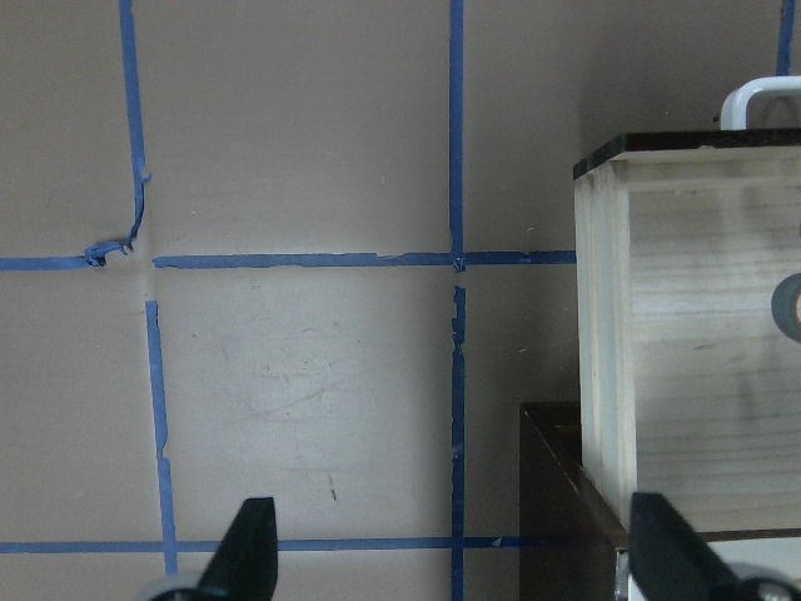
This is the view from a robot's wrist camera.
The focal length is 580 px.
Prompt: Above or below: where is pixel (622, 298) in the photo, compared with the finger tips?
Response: In the photo, pixel (622, 298) is above the finger tips.

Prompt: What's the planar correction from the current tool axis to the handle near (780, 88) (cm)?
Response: It's 18.6 centimetres to the right and 15.4 centimetres up in the gripper's frame.

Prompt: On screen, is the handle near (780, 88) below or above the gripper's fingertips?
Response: The handle near (780, 88) appears above the gripper's fingertips in the photo.

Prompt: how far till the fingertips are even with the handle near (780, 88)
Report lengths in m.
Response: Still 0.165 metres.

